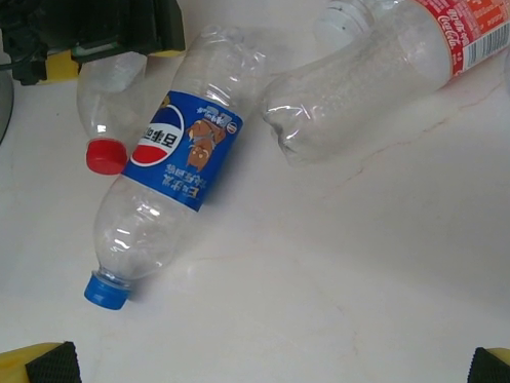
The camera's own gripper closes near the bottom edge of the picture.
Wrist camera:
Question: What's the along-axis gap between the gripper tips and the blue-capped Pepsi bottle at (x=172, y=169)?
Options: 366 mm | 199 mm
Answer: 199 mm

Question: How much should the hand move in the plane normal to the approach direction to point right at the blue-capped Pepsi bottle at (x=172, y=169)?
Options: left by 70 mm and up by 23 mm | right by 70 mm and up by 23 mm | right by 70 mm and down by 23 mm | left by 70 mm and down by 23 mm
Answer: left by 70 mm and down by 23 mm

